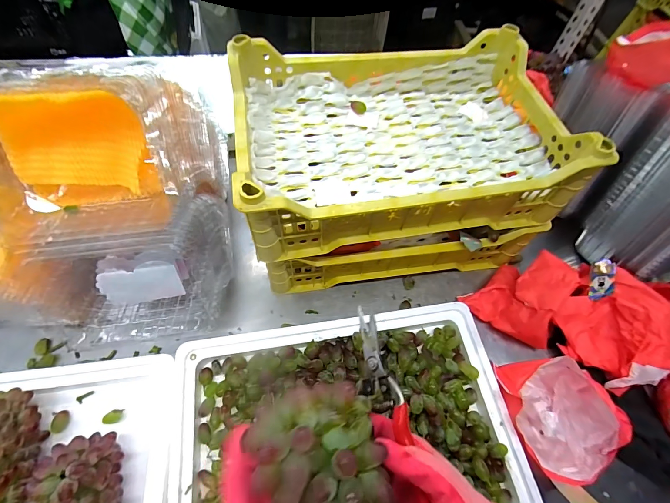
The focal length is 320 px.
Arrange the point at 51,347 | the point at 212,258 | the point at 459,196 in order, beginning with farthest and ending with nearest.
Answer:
the point at 51,347 → the point at 212,258 → the point at 459,196

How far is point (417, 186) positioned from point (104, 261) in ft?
1.370

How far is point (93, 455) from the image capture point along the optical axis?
1.194ft

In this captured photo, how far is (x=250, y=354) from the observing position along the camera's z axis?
48.9cm

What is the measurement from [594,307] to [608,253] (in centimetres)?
12.3

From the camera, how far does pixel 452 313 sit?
520mm

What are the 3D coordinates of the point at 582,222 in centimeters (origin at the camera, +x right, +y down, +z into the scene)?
(48.0, -5.7, 62.9)

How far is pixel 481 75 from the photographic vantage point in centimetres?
57.2

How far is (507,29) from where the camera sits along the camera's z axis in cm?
51.6

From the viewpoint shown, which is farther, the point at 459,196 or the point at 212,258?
the point at 212,258

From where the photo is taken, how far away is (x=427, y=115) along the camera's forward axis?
54.0 cm

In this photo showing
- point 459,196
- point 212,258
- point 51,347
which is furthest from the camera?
point 51,347

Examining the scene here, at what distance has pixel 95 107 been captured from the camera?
0.294 meters

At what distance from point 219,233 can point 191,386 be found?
0.714 feet

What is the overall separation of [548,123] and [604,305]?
0.986 feet

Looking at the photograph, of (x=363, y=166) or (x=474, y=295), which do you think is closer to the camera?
(x=363, y=166)

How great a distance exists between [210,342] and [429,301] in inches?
14.32

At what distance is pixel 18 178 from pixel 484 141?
59.6cm

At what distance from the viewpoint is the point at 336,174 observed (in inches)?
18.43

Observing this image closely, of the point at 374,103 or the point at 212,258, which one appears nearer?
the point at 212,258

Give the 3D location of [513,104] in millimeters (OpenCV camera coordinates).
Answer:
(298, -245, 542)

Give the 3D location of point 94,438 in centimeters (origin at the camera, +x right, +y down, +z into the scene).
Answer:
(-29.3, 22.8, 39.4)

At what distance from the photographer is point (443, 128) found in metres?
0.525
